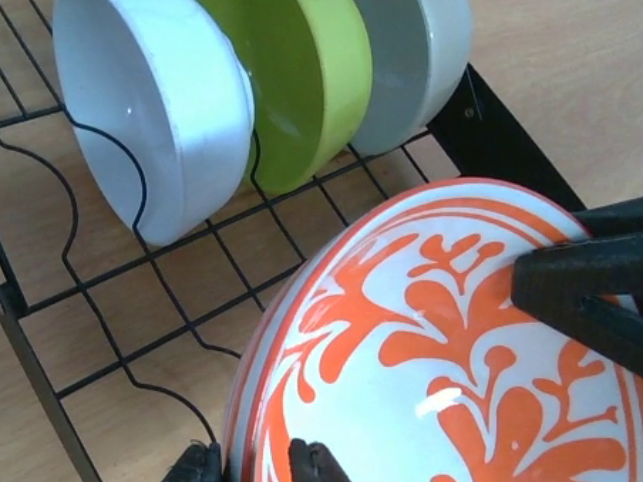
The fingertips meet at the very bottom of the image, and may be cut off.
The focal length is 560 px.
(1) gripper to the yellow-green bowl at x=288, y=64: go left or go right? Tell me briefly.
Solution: Easy: right.
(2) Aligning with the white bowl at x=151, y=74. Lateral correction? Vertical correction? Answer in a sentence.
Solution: Move 3.7cm left and 5.2cm up.
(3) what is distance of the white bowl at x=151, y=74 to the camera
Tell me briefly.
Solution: Looks like 18.7cm.
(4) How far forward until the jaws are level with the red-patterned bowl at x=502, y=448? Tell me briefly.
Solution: 4.9cm in the pointing direction.
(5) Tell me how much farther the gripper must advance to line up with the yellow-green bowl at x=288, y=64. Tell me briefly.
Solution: About 23.9cm along the axis.
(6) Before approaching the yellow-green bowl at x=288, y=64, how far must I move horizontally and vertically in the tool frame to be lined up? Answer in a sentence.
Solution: Shift 1.4cm right and 4.5cm up.
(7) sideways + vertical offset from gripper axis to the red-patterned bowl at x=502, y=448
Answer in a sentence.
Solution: Shift 6.9cm right and 4.0cm down.
